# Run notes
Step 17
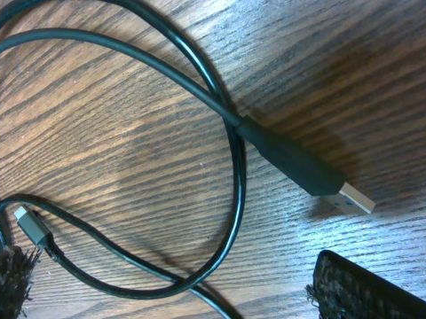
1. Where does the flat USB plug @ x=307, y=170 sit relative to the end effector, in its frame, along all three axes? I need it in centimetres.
4.2 cm right, 3.0 cm up and 1.0 cm forward
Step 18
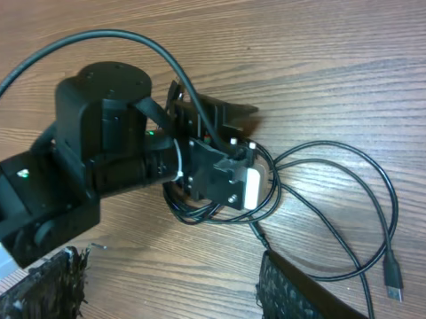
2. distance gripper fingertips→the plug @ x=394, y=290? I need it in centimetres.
31.9 cm
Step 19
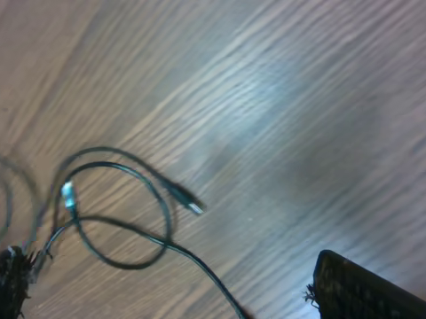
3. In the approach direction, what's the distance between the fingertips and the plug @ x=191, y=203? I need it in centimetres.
16.7 cm
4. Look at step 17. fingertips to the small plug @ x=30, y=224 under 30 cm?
Yes
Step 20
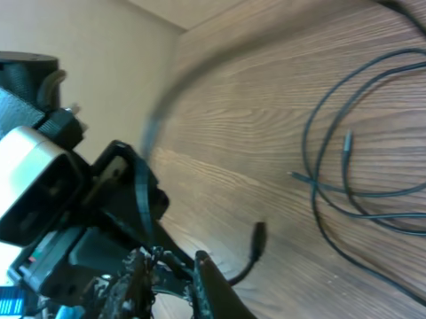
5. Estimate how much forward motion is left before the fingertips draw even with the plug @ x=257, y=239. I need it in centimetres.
29.6 cm
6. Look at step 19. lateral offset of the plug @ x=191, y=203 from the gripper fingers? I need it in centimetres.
1.5 cm right
